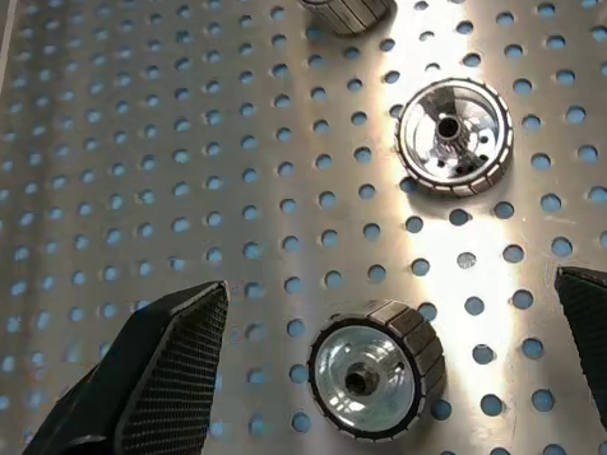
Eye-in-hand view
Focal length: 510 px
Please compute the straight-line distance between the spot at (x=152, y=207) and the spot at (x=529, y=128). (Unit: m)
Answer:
0.182 m
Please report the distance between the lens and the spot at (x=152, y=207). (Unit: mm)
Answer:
260 mm
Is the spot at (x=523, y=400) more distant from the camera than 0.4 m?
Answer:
No
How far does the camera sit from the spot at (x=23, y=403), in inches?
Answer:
10.1 in
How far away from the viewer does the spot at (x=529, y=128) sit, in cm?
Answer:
19.8 cm
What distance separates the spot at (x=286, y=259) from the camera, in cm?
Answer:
22.4 cm
